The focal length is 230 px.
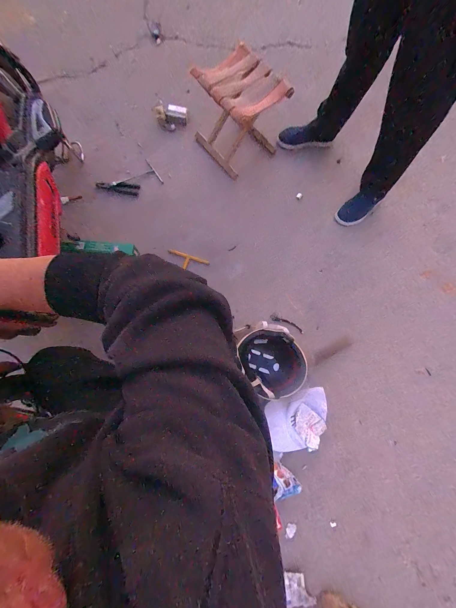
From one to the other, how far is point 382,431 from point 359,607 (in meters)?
0.50

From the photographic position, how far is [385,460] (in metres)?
0.81

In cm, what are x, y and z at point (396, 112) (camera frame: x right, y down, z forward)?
(53.7, -61.3, 73.6)

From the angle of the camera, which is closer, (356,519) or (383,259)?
(356,519)

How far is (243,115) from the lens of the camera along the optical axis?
0.89 meters

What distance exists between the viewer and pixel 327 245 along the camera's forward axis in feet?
3.33

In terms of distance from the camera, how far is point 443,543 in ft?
2.43

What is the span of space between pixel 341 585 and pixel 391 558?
18.1cm

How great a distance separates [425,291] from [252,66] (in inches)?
44.49

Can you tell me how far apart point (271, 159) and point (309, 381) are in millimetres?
1083

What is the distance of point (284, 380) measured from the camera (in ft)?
2.71

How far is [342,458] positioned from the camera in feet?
2.65

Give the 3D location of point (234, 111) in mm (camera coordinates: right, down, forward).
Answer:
(25, -736, 882)

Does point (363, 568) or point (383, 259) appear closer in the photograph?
point (363, 568)

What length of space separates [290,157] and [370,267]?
0.69 metres

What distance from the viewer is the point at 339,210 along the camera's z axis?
101.4 cm

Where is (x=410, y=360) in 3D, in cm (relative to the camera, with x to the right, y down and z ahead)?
(70.3, 21.7, 88.7)

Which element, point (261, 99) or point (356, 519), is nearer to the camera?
point (356, 519)

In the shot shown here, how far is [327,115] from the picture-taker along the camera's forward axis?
102.8cm

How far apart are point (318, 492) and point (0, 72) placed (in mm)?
1553

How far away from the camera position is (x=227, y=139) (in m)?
1.07
